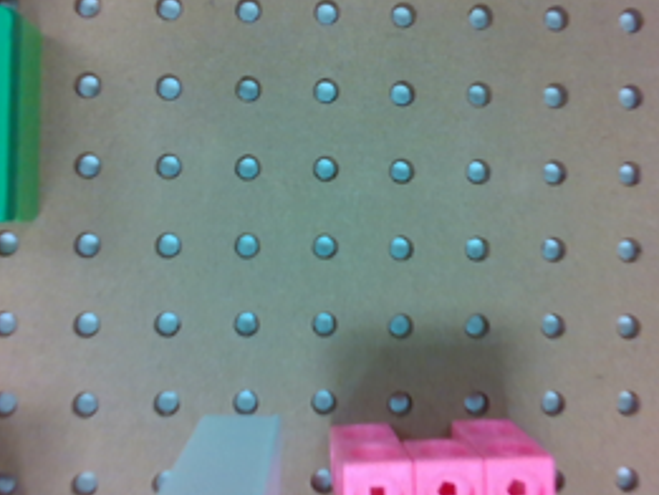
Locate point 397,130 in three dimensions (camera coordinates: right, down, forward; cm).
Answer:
(2.2, -3.8, 25.3)

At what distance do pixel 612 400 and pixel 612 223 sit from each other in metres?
0.059

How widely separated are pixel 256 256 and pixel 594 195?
0.373 ft

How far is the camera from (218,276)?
0.818 feet

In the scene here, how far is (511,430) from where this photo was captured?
0.799 ft

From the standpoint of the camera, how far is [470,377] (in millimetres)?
256

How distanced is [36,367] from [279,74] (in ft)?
0.397

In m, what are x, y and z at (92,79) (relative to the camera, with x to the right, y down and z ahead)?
(-0.076, -0.054, 0.247)

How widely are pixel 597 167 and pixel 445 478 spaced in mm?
115

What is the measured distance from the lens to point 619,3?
259 mm

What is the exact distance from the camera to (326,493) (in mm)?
254

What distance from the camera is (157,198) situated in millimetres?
247

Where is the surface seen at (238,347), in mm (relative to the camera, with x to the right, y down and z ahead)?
(-29, 32, 250)

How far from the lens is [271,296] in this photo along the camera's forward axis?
251 mm

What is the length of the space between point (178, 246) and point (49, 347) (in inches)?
2.01

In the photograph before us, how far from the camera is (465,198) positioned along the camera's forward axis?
25.5 centimetres

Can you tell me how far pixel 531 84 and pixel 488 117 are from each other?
1.8 cm

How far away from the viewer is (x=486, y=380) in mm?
257
